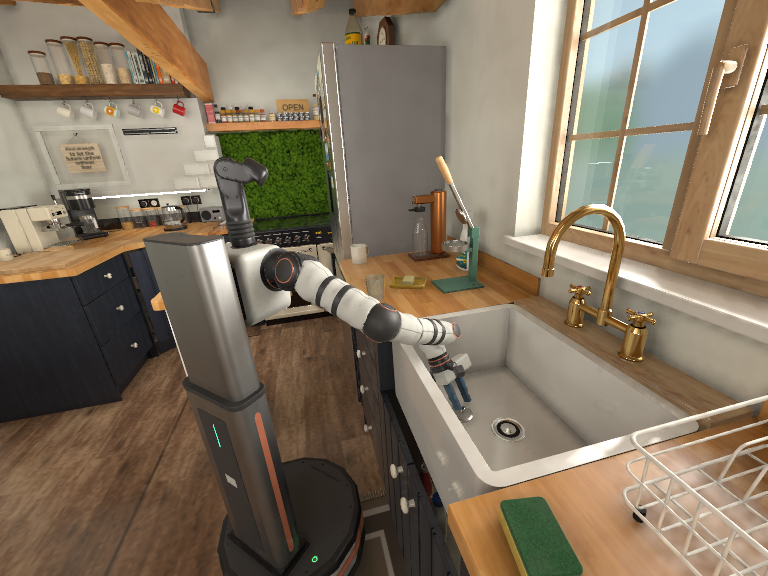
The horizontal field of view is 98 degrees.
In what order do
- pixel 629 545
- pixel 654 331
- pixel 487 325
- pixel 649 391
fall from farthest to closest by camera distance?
pixel 487 325 > pixel 654 331 > pixel 649 391 > pixel 629 545

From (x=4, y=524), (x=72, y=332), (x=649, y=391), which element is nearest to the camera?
(x=649, y=391)

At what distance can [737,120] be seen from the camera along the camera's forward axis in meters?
0.664

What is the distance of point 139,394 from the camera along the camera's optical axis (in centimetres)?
227.9

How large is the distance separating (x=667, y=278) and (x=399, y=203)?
1234mm

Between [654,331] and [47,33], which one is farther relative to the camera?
[47,33]

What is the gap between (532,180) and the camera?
3.977 ft

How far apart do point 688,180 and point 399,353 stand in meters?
0.826

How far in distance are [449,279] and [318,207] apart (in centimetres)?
252.1

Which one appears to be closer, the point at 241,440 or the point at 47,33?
the point at 241,440

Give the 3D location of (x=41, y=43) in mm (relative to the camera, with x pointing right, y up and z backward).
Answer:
(-2624, 1873, -2535)

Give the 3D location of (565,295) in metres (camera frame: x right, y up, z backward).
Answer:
(0.579, -0.024, -1.056)

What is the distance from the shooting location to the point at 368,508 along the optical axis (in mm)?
1439

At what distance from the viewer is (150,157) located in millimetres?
2879

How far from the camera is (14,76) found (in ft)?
8.402

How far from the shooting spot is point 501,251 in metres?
1.373

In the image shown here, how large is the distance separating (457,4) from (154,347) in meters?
3.064

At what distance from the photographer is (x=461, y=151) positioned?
1588 millimetres

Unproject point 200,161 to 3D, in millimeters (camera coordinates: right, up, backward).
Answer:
(-1648, 1136, -2971)

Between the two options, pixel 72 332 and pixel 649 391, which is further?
pixel 72 332

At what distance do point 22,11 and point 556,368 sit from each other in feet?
13.742

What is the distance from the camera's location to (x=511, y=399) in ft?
3.378

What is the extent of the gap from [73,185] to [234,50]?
1805mm
